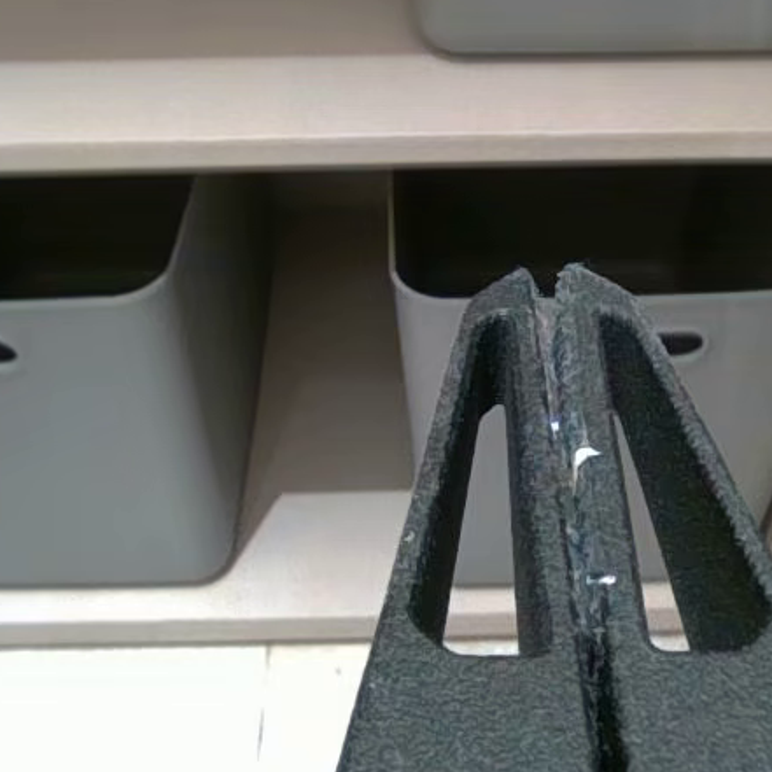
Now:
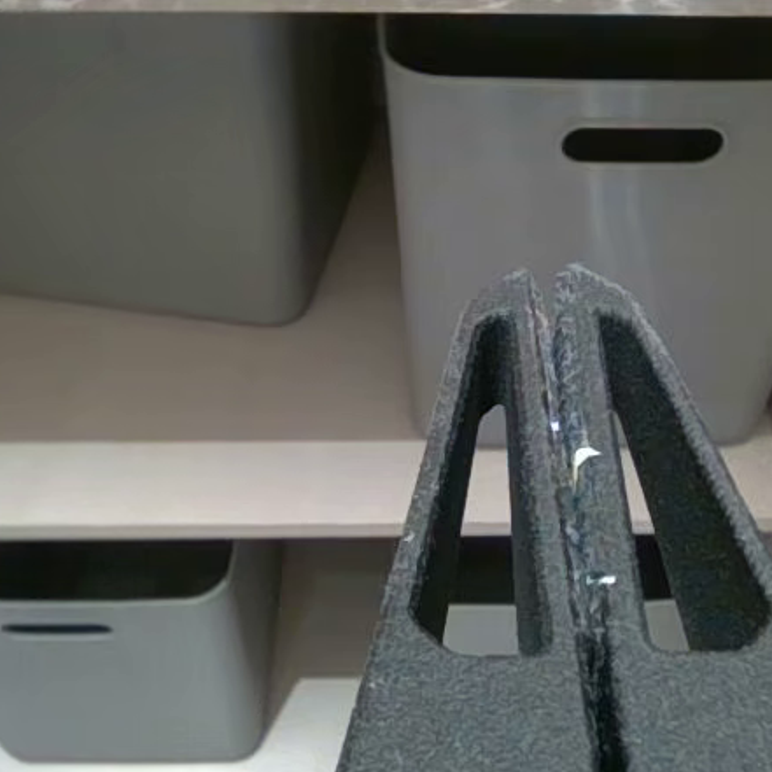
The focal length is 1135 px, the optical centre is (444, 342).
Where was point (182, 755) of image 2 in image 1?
[138, 575]
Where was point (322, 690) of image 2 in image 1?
[314, 505]
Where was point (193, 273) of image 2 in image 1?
out of view
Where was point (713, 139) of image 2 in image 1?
out of view
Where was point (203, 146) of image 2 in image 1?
out of view
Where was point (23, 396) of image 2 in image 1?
out of view
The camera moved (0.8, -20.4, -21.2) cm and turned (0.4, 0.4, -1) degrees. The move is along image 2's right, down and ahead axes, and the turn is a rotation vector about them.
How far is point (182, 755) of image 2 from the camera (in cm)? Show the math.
In image 1: (138, 575)
Lens distortion: small
Corrected for the turn = (138, 575) rotated by (-0.4, -0.4, 1) degrees = (125, 578)
Parallax in y = 578 - 755 = -177 px
Pixels from centre = 578 - 342 = 236 px
Depth = (focal length * move down - pixels from centre * move ahead) / parallax = (1135 * (-20.4) - 236 * (-21.2)) / (-177) = (-23154 - (-5003.2)) / (-177) = -18150.8 / (-177) = 102.5 cm
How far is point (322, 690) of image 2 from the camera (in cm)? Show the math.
In image 1: (314, 505)
Lens distortion: small
Corrected for the turn = (314, 505) rotated by (-0.4, -0.4, 1) degrees = (303, 511)
Parallax in y = 511 - 690 = -179 px
Pixels from centre = 511 - 342 = 169 px
Depth = (focal length * move down - pixels from centre * move ahead) / parallax = (1135 * (-20.4) - 169 * (-21.2)) / (-179) = (-23154 - (-3582.8)) / (-179) = -19571.2 / (-179) = 109.3 cm
